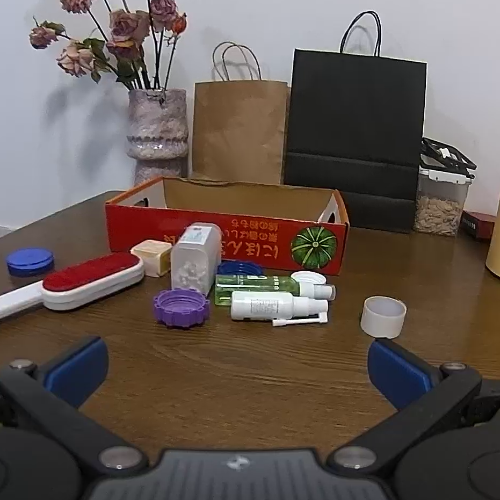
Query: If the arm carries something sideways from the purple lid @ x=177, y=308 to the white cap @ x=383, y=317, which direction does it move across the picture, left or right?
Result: right
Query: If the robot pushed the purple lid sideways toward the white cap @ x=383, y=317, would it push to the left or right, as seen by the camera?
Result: right
